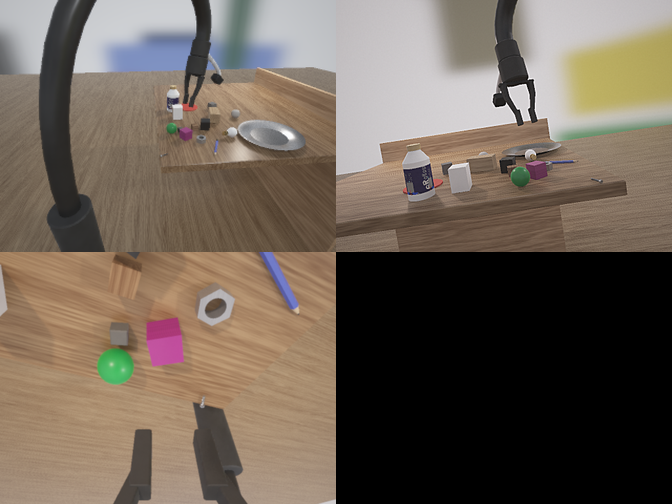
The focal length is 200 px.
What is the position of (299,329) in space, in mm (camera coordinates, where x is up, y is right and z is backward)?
(56, 150, -238)

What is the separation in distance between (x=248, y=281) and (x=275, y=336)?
83mm

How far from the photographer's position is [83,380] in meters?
1.17

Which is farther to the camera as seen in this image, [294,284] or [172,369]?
[172,369]

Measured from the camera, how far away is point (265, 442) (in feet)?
6.34

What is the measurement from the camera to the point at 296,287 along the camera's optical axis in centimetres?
20.2

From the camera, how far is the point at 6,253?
15.6 cm

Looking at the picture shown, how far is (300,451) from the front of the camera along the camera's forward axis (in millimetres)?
2132

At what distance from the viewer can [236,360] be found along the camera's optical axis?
10.46 inches

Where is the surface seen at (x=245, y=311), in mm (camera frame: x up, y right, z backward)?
(71, 81, -215)

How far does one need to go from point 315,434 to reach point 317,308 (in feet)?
6.91

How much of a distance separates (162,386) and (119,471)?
90.86 inches

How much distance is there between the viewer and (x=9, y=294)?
17.9cm

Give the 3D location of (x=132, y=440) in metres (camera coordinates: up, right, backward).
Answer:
(-0.569, -0.323, -1.754)

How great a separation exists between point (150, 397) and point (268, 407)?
89.2 cm

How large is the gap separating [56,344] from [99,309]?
0.239 feet

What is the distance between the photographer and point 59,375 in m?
1.13

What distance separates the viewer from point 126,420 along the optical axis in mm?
1512

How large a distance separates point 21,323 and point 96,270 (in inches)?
4.17
